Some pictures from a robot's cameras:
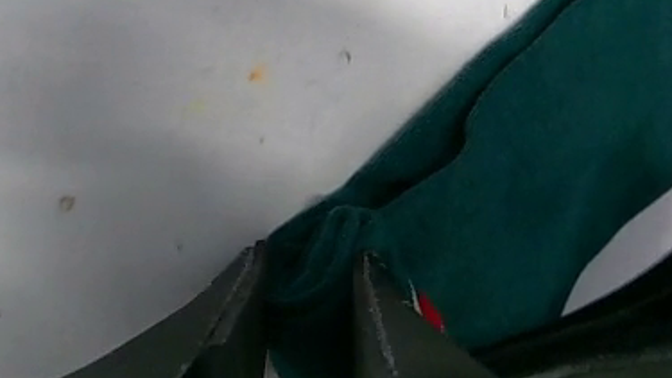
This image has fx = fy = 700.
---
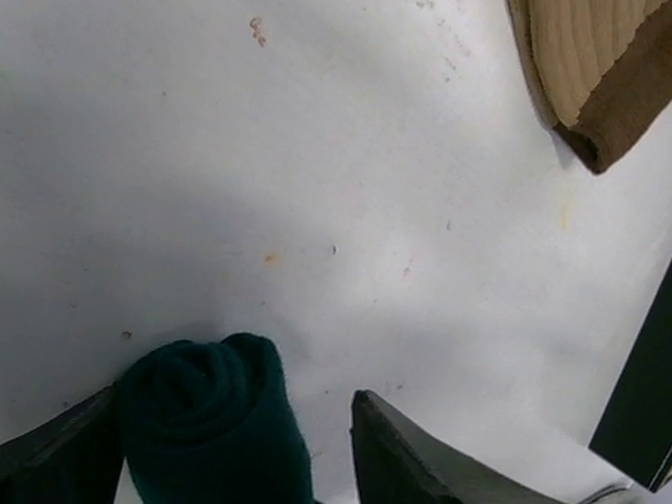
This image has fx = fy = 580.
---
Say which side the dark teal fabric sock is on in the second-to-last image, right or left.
Right.
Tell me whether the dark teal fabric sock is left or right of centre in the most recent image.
Left.
